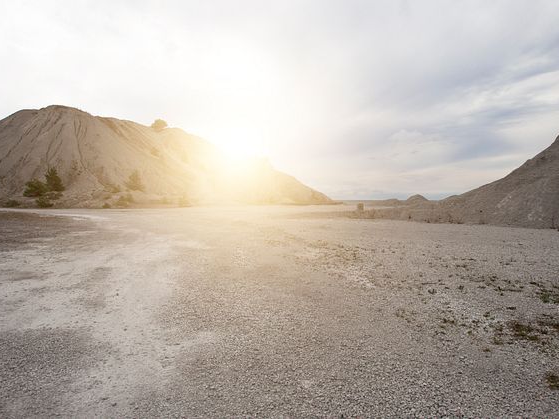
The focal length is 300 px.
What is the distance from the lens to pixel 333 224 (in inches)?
1351

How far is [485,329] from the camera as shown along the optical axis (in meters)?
8.15

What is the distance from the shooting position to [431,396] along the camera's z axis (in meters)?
5.44

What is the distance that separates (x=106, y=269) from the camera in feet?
48.6

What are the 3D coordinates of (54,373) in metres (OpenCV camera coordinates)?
(-4.72, 3.47, 6.68)

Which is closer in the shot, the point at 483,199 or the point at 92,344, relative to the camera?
the point at 92,344

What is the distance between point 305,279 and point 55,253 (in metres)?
14.9

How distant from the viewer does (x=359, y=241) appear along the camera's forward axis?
2234 centimetres

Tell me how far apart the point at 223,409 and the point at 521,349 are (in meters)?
7.19

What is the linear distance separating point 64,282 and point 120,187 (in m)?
75.6

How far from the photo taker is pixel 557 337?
24.6ft

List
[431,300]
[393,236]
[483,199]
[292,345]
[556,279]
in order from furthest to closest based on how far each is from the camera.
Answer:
1. [483,199]
2. [393,236]
3. [556,279]
4. [431,300]
5. [292,345]

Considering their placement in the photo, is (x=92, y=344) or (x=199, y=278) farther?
(x=199, y=278)

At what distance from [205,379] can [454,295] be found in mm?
9250

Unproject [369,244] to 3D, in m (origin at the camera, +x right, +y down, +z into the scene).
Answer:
(6.55, 2.53, 21.08)

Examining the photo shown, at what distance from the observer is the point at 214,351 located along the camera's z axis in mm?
7356

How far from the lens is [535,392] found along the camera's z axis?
5.44 metres

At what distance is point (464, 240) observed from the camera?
22.0m

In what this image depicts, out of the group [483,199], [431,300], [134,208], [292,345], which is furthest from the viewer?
[134,208]

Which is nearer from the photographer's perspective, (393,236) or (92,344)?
(92,344)

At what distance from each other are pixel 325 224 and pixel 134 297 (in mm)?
25478

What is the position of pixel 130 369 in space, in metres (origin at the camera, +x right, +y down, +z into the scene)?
(-3.19, 3.46, 6.70)

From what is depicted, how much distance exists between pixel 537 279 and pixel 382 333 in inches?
380
